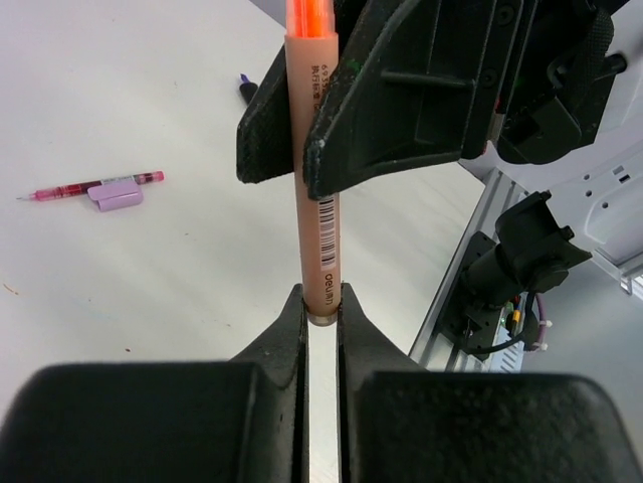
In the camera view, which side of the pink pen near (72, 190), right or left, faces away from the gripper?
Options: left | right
left
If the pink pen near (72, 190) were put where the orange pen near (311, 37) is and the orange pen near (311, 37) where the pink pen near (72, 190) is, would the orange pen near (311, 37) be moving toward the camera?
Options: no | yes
no
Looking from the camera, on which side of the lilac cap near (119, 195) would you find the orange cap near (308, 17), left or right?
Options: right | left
right
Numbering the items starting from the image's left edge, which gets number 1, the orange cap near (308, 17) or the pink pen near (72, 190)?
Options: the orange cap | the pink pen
the pink pen
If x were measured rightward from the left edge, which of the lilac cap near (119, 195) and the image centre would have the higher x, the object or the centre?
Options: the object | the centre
the centre
